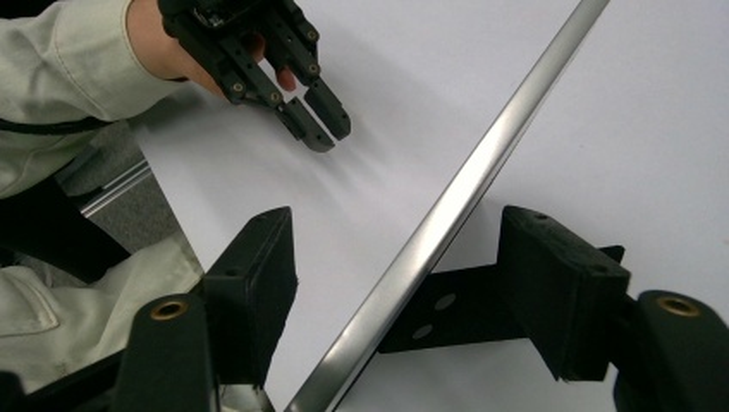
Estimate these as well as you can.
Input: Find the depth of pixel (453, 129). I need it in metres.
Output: Approximately 0.28 metres.
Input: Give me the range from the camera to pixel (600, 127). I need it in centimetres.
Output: Approximately 25 centimetres.
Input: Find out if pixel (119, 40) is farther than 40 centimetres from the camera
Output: No.
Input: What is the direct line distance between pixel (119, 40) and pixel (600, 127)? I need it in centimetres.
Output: Approximately 34 centimetres.
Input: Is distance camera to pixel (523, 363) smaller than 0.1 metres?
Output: No.
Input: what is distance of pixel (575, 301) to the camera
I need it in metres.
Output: Approximately 0.07 metres.
